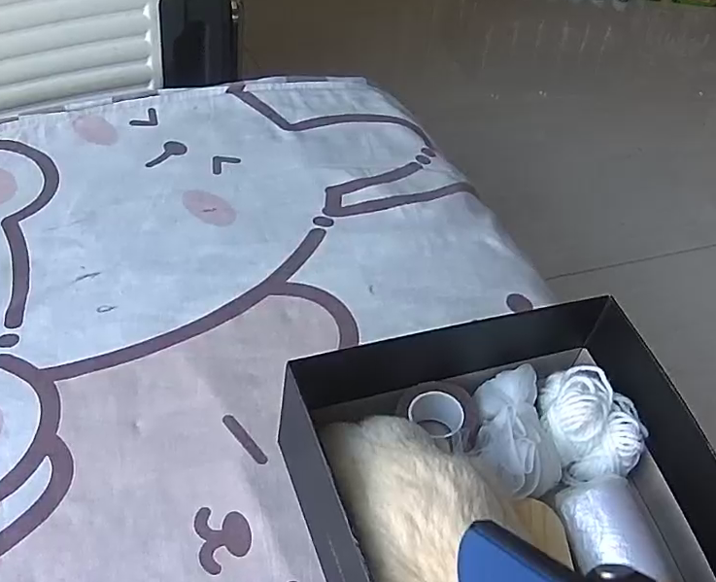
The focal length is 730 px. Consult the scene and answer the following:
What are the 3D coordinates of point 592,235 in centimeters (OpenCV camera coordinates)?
(28.9, -7.0, 85.4)

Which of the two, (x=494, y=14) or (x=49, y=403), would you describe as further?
(x=494, y=14)

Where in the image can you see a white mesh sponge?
[512,427]

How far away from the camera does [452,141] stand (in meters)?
0.956

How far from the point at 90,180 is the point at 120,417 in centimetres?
22.6

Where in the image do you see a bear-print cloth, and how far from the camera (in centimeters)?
[26,271], 45.4 centimeters

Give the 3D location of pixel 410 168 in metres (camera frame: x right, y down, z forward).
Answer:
(0.044, -0.099, 0.584)

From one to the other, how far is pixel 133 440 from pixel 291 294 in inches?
5.68

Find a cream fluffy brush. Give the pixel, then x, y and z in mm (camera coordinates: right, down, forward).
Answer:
(415, 504), at (26, 88, 293)

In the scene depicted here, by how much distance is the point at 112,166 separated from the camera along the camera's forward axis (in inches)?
21.32

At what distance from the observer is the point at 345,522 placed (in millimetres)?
287

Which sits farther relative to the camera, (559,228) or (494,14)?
(494,14)

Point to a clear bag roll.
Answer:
(614, 524)

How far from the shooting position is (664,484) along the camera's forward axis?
0.384m

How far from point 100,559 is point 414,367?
19.0 centimetres

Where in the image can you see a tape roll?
[439,407]

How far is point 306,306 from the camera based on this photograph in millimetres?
462

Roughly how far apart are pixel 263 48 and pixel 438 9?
38.6cm

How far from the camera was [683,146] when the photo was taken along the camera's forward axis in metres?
1.057

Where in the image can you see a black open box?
[697, 417]

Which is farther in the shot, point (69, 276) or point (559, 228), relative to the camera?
point (559, 228)

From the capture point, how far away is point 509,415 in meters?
0.374

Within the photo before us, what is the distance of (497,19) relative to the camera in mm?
1287
